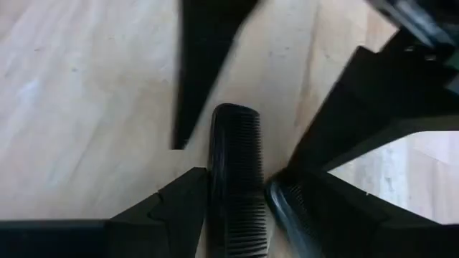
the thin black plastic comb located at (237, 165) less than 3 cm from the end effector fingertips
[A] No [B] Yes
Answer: [B]
